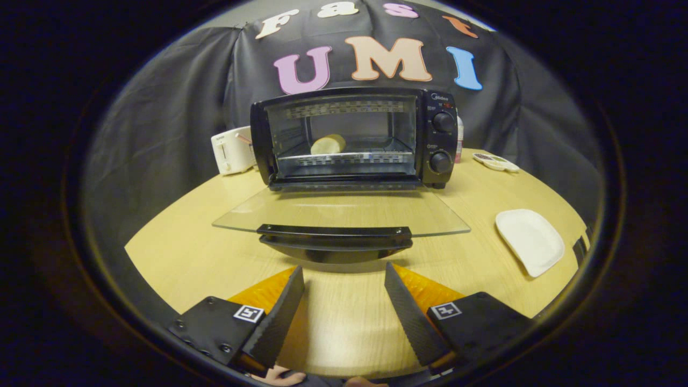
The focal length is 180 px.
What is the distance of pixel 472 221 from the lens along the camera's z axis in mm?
215

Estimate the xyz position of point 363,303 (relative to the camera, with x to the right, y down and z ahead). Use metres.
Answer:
(0.014, 0.109, 0.135)

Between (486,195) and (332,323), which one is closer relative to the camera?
(332,323)

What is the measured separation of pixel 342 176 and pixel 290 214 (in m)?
0.112

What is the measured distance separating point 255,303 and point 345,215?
189 mm

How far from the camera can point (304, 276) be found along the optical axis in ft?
0.548

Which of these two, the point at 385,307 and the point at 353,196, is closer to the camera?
the point at 385,307

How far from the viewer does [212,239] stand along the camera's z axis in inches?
8.54

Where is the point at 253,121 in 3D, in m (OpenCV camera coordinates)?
(-0.162, -0.155, 0.239)

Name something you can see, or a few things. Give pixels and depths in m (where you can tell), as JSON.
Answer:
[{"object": "small white dish", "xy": [495, 161], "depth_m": 0.427}, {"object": "black toaster oven", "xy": [355, 137]}, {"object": "toaster oven door", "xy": [344, 212], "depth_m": 0.261}, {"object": "counter", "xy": [177, 252]}, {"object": "white plate", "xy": [529, 241]}, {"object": "white toaster", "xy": [233, 151], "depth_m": 0.427}]

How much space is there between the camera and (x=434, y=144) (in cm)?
24.8

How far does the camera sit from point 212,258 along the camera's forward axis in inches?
7.19

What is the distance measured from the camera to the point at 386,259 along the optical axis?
0.180 meters

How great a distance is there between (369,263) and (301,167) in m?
0.218

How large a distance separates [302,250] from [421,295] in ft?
0.358

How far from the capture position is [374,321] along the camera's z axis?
11.6 cm

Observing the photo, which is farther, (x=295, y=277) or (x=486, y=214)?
(x=486, y=214)

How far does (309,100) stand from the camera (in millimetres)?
235
